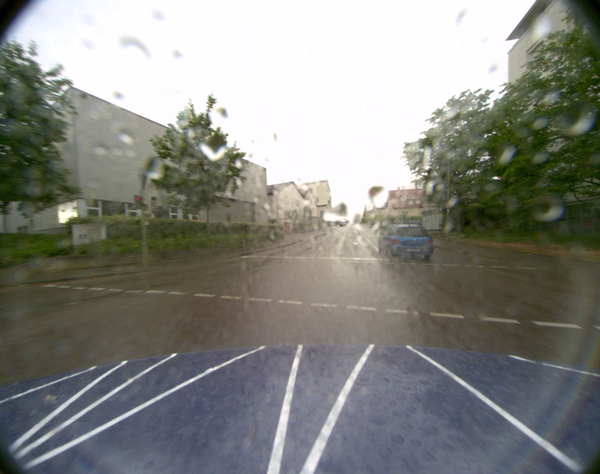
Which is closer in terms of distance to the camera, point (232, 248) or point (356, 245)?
point (232, 248)

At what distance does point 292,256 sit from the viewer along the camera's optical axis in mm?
11331

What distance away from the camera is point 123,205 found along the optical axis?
810 inches

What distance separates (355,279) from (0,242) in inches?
655

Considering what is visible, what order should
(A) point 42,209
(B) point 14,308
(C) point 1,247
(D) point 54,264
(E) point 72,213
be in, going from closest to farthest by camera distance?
(B) point 14,308
(D) point 54,264
(C) point 1,247
(A) point 42,209
(E) point 72,213

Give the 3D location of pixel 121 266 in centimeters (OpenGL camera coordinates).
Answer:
(-800, -122, -938)

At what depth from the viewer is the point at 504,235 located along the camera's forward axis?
46.1 feet

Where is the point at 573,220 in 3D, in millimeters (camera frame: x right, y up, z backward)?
(16167, 1113, -12529)

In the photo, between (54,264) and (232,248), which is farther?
(232,248)

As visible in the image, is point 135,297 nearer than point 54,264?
Yes

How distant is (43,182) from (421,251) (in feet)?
53.8

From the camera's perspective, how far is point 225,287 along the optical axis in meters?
6.06

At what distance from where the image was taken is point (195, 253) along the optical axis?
11.6 m

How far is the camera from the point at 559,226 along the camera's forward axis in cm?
1298

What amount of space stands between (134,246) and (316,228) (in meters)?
32.1

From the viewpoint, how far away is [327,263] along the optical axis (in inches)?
357

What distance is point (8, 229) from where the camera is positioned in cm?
2734

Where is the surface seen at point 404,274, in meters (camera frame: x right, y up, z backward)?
(3.39, -1.14, -6.91)

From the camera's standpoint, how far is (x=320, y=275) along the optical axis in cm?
698

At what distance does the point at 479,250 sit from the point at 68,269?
1875 centimetres

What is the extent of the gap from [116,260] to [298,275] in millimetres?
8301

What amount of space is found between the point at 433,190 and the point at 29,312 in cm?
2073

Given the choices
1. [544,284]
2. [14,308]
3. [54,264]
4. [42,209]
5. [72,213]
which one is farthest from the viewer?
[72,213]
